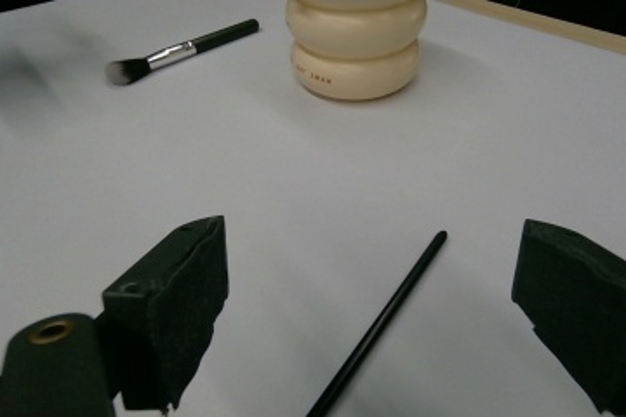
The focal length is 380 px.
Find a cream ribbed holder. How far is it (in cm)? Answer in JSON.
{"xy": [355, 56], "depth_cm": 25.6}
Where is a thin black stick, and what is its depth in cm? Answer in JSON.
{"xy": [348, 369], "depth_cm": 15.4}
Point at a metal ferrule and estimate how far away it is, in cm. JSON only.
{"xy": [173, 54], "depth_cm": 34.9}
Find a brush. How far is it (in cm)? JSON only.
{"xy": [127, 72], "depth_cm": 32.4}
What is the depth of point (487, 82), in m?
0.299
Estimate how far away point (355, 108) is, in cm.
28.3
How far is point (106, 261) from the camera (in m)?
0.199
